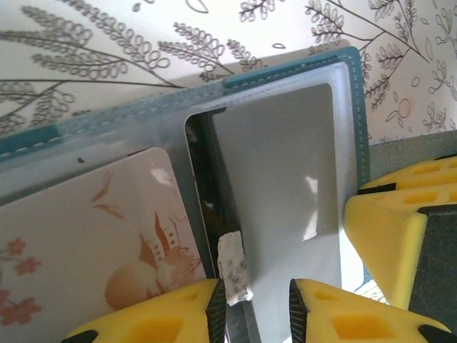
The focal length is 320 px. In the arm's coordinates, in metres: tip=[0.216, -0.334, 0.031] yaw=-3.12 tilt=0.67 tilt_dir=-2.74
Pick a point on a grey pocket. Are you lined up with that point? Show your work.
Grey pocket: pixel (273, 165)
Going straight down, the gripper lands at: (245, 284)
Gap right in the image ≈ 0.013 m
Gap up in the image ≈ 0.035 m
Image right, in the arm's axes = (cos(yaw), sin(yaw)) = (cos(-3.12), sin(-3.12)) = (-1.000, -0.022)
Image up, in the arm's axes = (-sin(yaw), cos(yaw)) = (0.022, -1.000)
Move = gap right · image right + gap up · image up = 0.013 · (-1.000, -0.022) + 0.035 · (0.022, -1.000) = (-0.012, -0.035) m
Target = tip + move = (0.216, -0.334) + (-0.012, -0.035) = (0.204, -0.369) m
Length of the move = √((-0.012)² + (-0.035)²) = 0.037 m
Lined up (within 0.02 m)? 0.037 ≥ 0.02, so no
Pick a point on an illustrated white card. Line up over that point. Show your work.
Illustrated white card: pixel (82, 249)
Going straight down, the gripper lands at: (245, 284)
Gap right in the image ≈ -0.042 m
Gap up in the image ≈ 0.024 m
Image right, in the arm's axes = (cos(yaw), sin(yaw)) = (cos(-3.12), sin(-3.12)) = (-1.000, -0.022)
Image up, in the arm's axes = (-sin(yaw), cos(yaw)) = (0.022, -1.000)
Move = gap right · image right + gap up · image up = -0.042 · (-1.000, -0.022) + 0.024 · (0.022, -1.000) = (0.043, -0.023) m
Target = tip + move = (0.216, -0.334) + (0.043, -0.023) = (0.259, -0.357) m
Length of the move = √(0.043² + (-0.023)²) = 0.049 m
Already lined up (within 0.02 m)? 0.049 ≥ 0.02, so no
